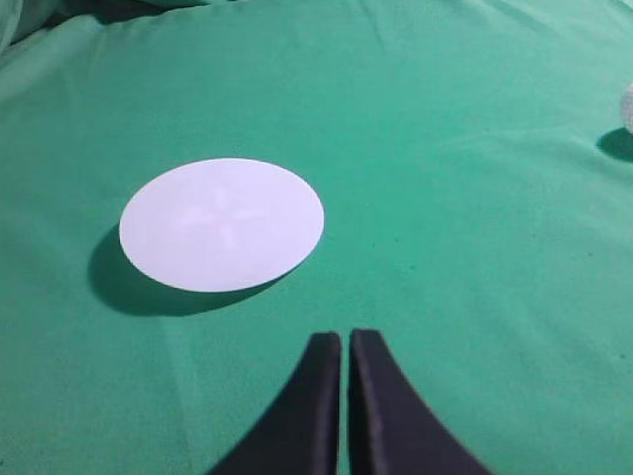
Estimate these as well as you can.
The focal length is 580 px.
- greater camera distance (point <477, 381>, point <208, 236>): point <208, 236>
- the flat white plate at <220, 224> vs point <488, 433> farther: flat white plate at <220, 224>
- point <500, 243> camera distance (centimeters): 31
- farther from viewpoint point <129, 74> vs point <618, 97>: point <129, 74>
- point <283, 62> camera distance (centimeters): 52
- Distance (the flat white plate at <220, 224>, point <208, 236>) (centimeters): 1
